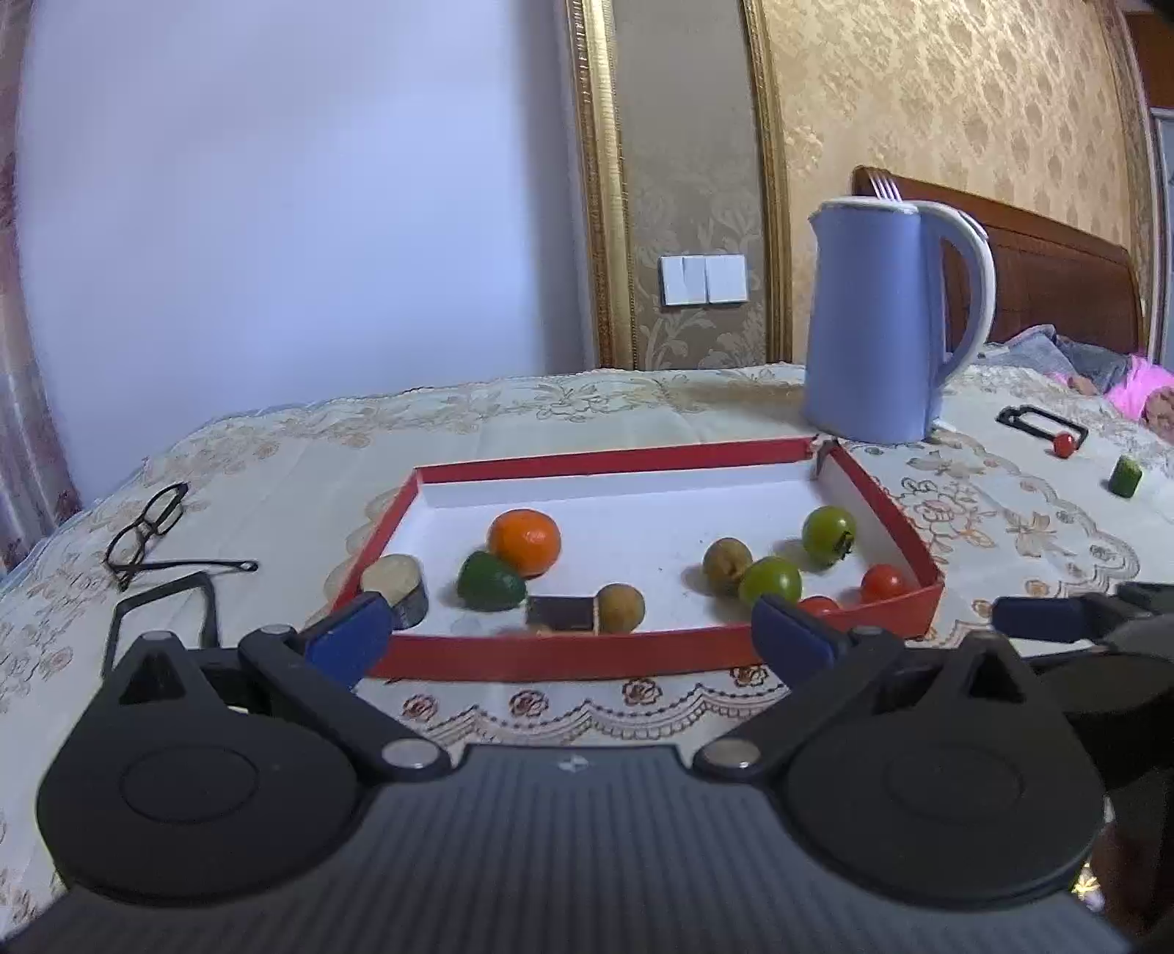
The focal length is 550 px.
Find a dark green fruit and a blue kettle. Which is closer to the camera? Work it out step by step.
Dark green fruit: pixel (489, 580), depth ≈ 28.4 cm
Blue kettle: pixel (881, 323), depth ≈ 42.3 cm
Comparison: 28.4 < 42.3
Answer: dark green fruit
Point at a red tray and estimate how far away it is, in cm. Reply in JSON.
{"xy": [624, 459], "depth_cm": 39.5}
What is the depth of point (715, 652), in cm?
23.2
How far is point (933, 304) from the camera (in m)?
0.408
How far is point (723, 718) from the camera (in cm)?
21.4
